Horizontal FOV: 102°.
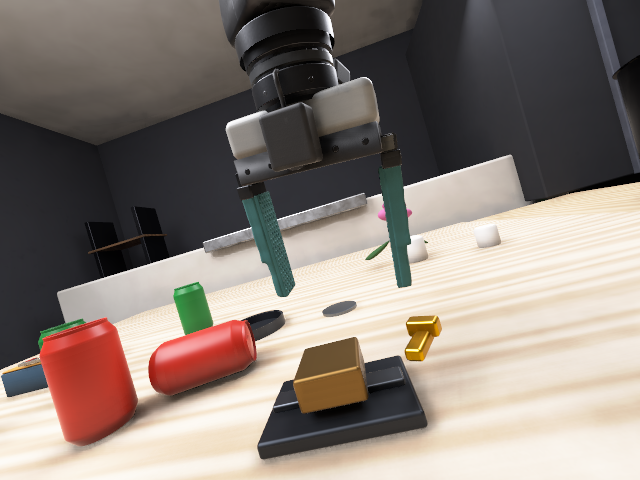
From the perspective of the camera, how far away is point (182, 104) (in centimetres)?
282.4

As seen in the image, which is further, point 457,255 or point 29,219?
point 29,219

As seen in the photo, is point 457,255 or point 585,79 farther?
point 585,79

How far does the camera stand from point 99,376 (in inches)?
10.90

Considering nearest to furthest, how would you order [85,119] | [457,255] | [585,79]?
[457,255] → [585,79] → [85,119]

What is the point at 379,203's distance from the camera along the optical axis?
1.643 meters

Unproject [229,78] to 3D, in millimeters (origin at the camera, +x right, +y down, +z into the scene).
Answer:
(-920, -1642, 2637)

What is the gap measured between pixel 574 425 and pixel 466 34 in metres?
2.200

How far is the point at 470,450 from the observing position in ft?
0.484

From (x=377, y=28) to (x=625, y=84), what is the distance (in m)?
2.479

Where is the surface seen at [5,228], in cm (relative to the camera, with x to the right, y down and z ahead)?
(-249.6, -9.1, 205.9)

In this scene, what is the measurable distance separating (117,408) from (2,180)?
10.128ft

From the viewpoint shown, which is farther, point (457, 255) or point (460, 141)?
point (460, 141)

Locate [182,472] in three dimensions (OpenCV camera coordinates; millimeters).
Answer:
(-103, 174, 195)

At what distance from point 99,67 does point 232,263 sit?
197.3 centimetres

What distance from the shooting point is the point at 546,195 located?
4.552 ft

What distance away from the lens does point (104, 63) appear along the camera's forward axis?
6.771 ft

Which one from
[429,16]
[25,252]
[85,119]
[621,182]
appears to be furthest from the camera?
[85,119]

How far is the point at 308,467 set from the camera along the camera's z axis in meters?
0.167

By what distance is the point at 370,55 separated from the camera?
274.5 cm

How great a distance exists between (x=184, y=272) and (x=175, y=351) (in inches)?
65.63

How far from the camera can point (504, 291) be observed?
352 millimetres

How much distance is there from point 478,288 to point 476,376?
0.721 feet
